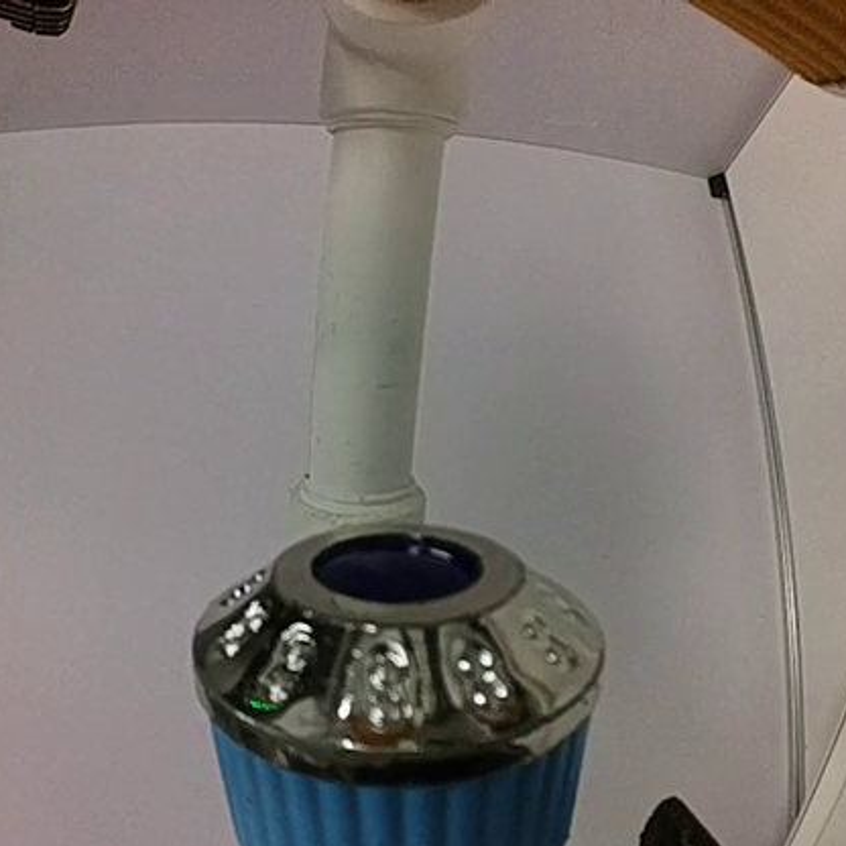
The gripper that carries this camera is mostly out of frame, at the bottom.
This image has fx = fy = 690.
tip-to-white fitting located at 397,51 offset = left: 2 cm; up: 11 cm; forward: 8 cm
